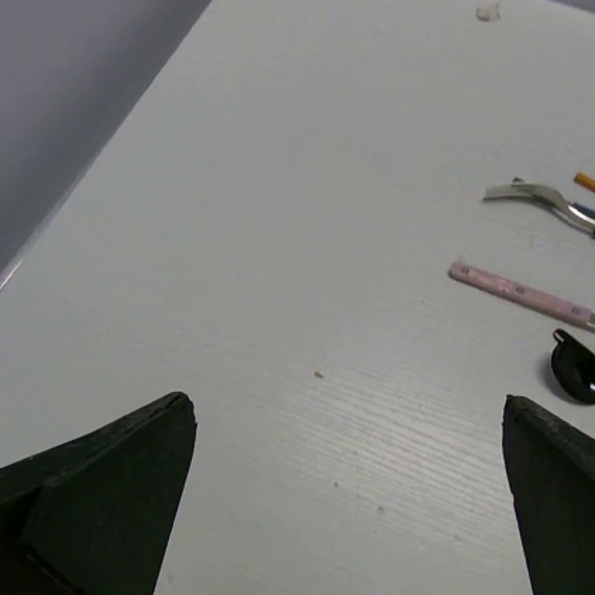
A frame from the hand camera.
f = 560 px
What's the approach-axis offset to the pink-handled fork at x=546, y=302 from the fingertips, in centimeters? Close to 22.1 centimeters.
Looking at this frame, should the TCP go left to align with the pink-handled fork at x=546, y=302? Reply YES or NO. NO.
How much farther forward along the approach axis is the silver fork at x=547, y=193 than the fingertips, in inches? That'd be 12.6 inches.
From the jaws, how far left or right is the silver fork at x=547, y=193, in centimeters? Approximately 16.0 centimeters right.
